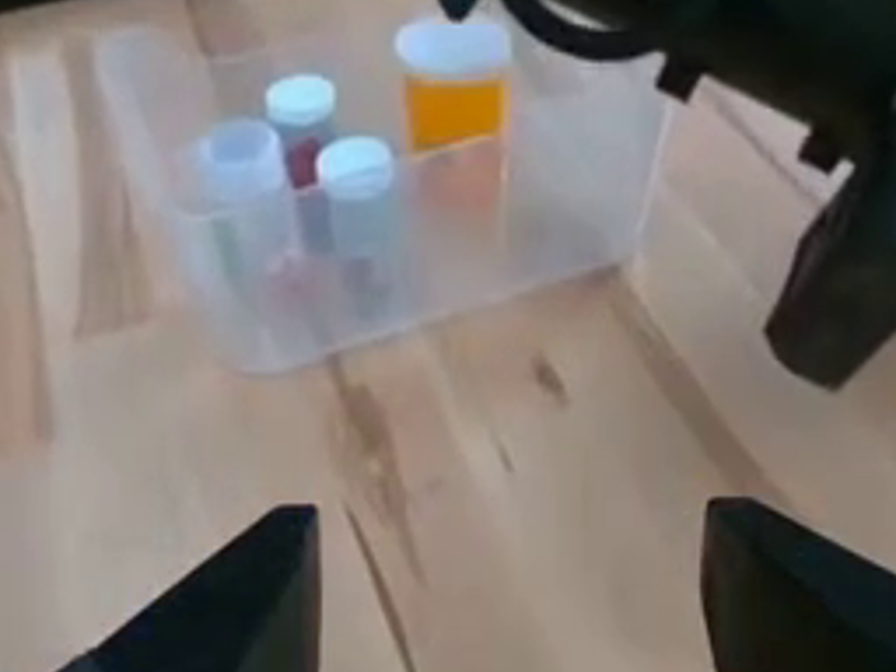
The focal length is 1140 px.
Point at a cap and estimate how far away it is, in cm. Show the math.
Location: (439, 61)
Edge pixels: (397, 49), (509, 49)
Apparent span = 509 - 397 = 112 px
Actual span ≈ 4.2 cm
Distance from the camera = focal length · actual span / apparent span = 1140 · 4.2 / 112 = 42.8 cm
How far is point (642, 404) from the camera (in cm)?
39.6
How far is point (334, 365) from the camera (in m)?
0.418
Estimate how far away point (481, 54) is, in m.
0.429
